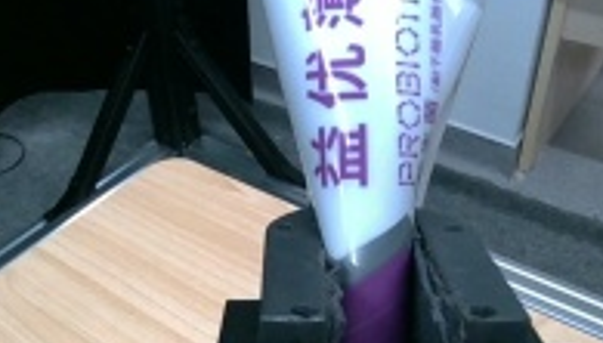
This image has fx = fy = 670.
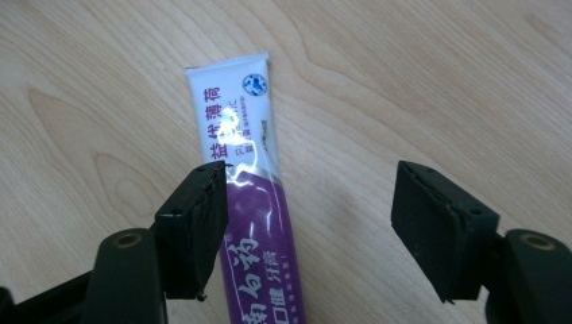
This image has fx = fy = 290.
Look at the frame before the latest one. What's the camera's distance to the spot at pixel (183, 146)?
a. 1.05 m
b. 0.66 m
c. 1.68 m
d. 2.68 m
c
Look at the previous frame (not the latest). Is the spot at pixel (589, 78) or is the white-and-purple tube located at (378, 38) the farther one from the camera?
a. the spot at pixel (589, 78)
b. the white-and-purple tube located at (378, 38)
a
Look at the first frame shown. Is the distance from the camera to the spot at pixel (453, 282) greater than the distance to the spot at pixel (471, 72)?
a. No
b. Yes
a
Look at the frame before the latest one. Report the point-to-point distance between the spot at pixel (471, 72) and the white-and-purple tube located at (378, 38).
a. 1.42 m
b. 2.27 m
a
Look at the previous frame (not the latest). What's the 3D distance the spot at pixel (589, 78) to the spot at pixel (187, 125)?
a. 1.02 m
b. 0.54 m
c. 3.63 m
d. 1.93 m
a
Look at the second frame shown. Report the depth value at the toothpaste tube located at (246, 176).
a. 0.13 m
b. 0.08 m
a
